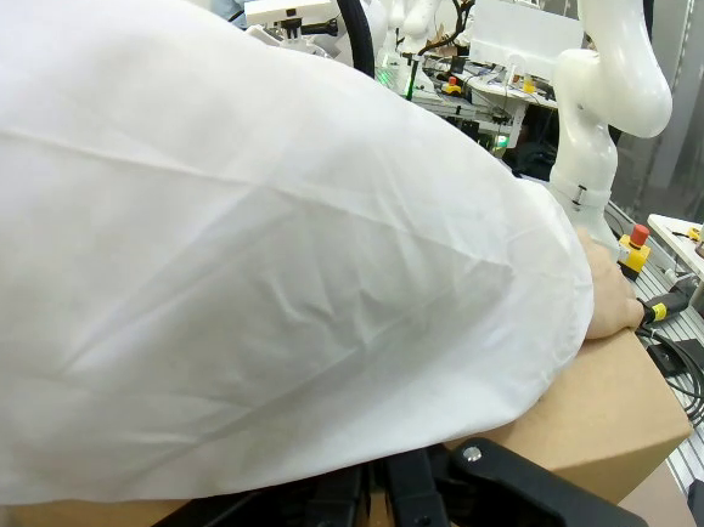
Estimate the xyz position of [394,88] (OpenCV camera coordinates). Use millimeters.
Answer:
(221, -903, 2139)

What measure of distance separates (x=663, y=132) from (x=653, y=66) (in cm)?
314.2

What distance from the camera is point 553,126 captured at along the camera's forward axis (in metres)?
2.274

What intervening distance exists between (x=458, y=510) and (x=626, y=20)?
0.653m

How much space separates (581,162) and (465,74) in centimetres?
188.2

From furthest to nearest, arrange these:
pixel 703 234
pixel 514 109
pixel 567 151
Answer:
pixel 514 109
pixel 703 234
pixel 567 151

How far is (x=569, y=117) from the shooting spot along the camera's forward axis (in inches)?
25.22

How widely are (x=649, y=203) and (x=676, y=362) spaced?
315.2 cm

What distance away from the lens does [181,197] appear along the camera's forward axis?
0.077 metres

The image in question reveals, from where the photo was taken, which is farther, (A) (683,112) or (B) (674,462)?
(A) (683,112)

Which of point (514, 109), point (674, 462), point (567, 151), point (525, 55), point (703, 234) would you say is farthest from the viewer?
point (514, 109)

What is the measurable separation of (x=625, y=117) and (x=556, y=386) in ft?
1.740

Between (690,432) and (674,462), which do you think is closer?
(690,432)

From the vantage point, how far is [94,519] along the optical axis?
151 millimetres

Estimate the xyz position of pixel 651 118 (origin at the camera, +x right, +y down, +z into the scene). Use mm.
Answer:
(422, -205, 497)

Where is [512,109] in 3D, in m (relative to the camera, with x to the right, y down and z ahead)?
(0.926, -0.886, 2.322)

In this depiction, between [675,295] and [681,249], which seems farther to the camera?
[681,249]

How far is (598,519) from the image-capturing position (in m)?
0.068

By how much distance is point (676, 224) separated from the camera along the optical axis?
0.903 metres

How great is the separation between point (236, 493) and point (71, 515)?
14.0 centimetres

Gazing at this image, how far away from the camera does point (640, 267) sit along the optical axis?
76.8 cm

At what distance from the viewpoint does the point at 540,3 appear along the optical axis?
9.321ft

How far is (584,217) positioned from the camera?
26.44 inches
